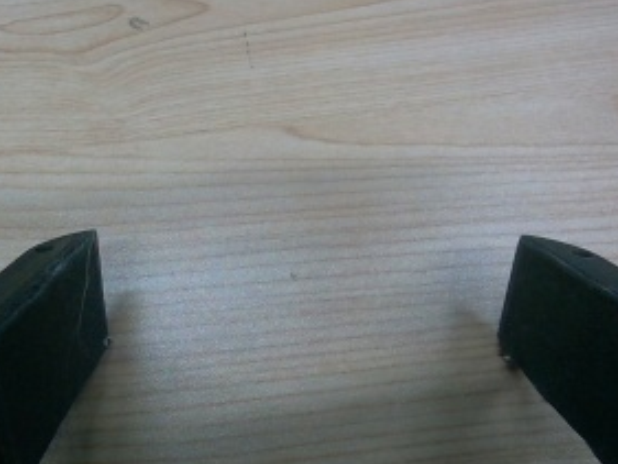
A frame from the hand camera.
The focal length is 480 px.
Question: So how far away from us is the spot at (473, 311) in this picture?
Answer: about 4.2 inches

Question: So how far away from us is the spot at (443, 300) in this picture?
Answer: about 4.2 inches

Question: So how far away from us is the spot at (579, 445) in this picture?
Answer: about 3.7 inches

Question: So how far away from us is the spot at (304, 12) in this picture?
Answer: about 5.7 inches

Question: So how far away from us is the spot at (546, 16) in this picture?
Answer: about 6.0 inches

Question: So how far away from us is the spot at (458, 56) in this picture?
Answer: about 5.6 inches

